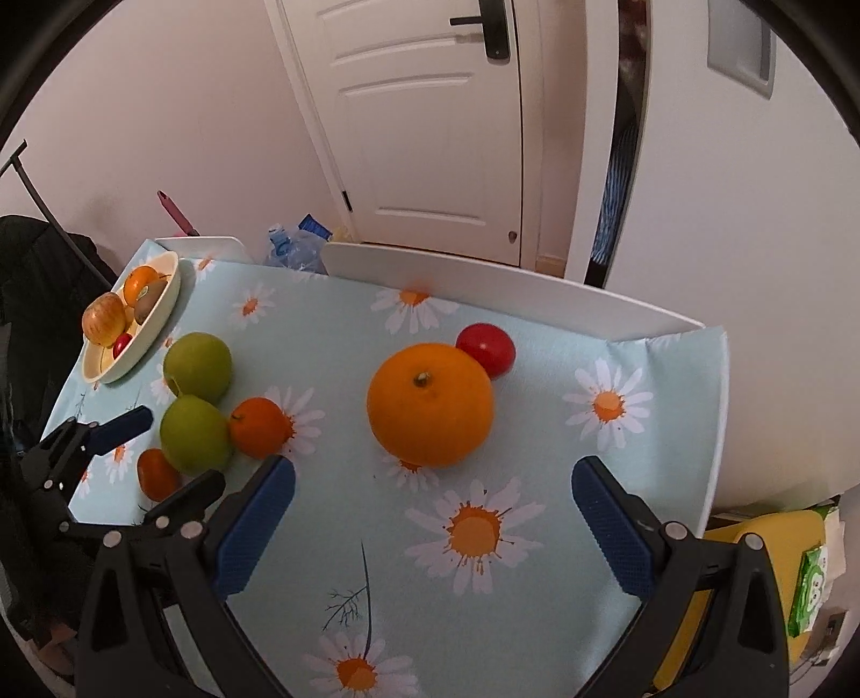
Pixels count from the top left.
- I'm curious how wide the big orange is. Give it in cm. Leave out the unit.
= 5.9
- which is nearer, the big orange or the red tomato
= big orange
